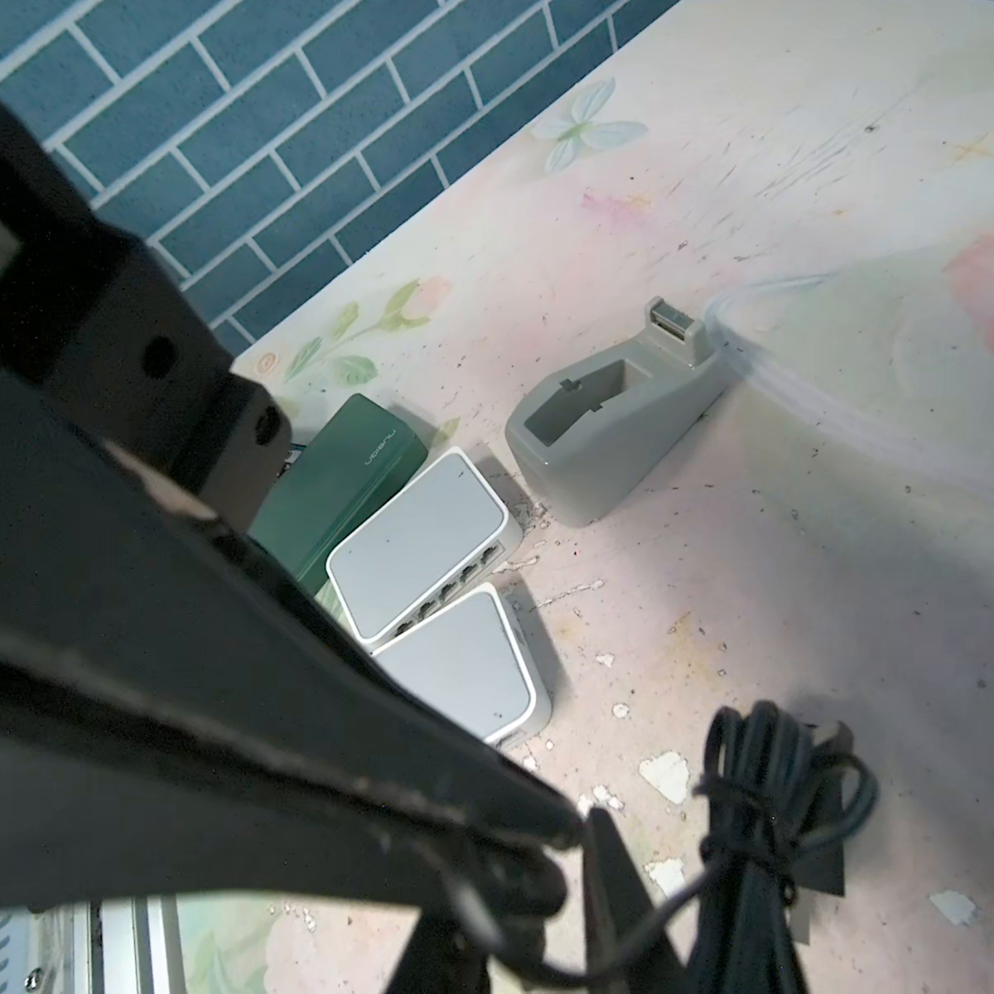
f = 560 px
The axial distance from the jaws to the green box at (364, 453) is 27.7 cm.
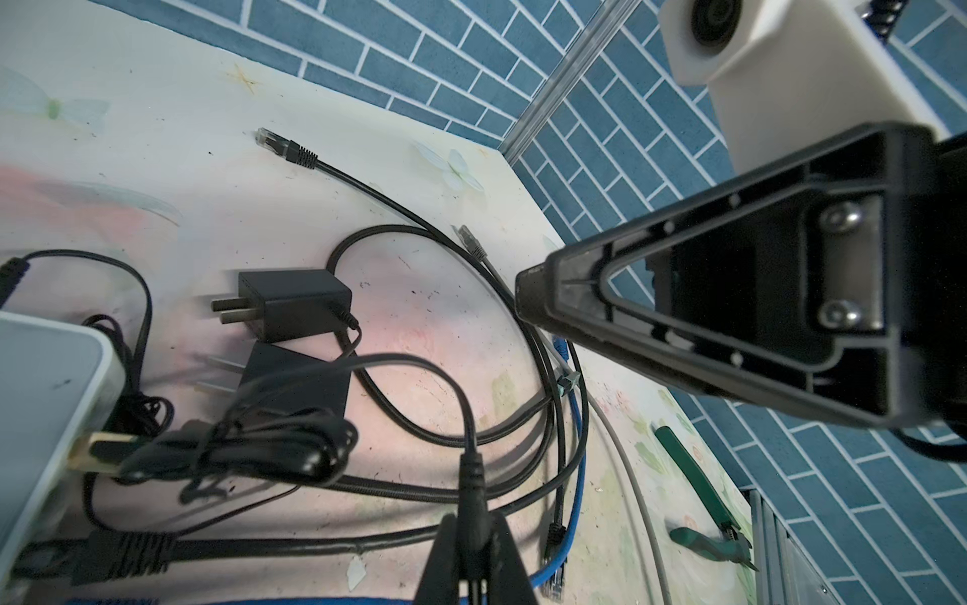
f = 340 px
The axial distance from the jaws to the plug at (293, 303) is 10.6 cm.
